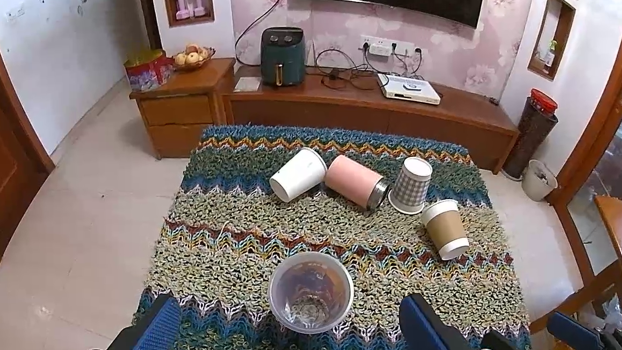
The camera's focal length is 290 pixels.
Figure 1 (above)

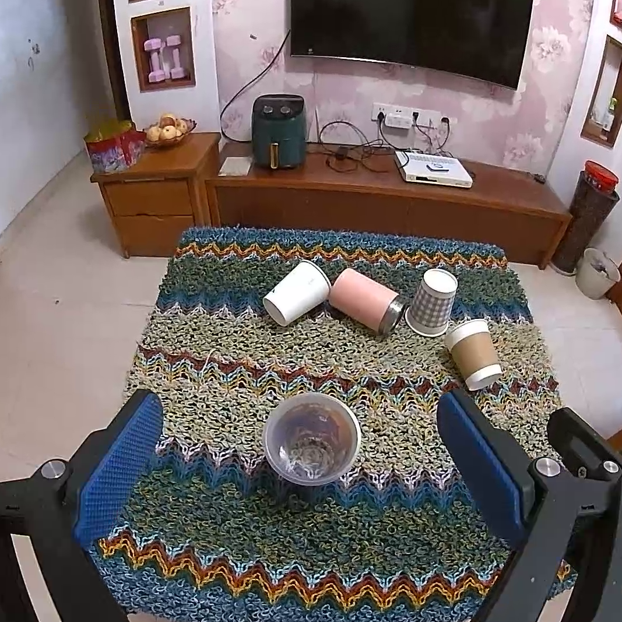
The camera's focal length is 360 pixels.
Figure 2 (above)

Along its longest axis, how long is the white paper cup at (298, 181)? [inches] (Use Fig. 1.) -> Around 4.0 in.
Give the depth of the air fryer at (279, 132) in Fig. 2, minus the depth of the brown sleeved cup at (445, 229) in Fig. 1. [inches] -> 36.0 in.
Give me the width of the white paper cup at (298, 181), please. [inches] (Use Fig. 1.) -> Around 2.5 in.
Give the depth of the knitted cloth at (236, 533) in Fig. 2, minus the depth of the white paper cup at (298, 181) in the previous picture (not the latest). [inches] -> -5.7 in.
